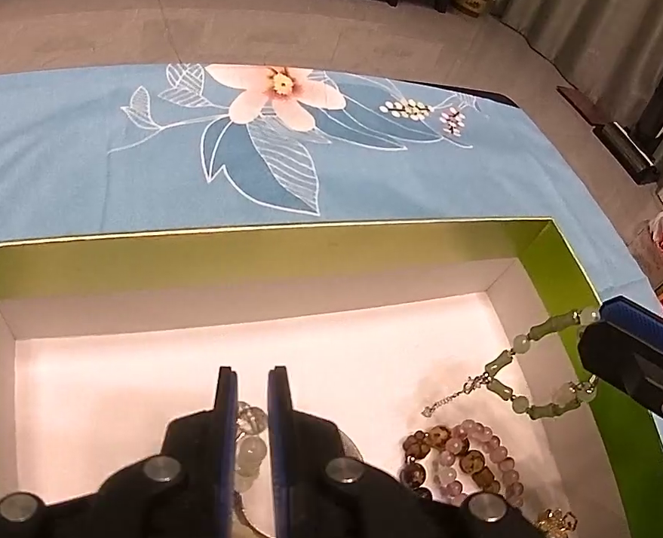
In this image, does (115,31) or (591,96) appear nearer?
(115,31)

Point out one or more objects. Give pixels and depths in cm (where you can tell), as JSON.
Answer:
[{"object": "green jade bead necklace", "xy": [537, 365]}, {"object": "blue floral cloth", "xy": [9, 176], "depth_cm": 22.0}]

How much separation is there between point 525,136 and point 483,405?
32.5cm

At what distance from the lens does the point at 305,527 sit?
69 millimetres

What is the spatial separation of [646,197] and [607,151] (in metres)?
0.262

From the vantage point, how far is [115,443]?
16.8 centimetres

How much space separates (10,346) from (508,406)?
0.258 metres

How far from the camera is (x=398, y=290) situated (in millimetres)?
243

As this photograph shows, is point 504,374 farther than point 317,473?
Yes

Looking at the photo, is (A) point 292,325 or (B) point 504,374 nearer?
(A) point 292,325

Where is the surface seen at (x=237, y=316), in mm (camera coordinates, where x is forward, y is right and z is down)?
(213, -44, 22)

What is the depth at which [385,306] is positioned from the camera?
25.4cm

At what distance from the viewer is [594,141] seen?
1718mm

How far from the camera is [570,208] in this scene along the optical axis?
0.401 m

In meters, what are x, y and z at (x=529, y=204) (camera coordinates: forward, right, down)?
(0.377, 0.175, -0.054)

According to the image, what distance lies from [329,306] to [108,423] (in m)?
0.119

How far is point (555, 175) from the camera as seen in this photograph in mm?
428

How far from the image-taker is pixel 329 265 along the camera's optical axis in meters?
0.198
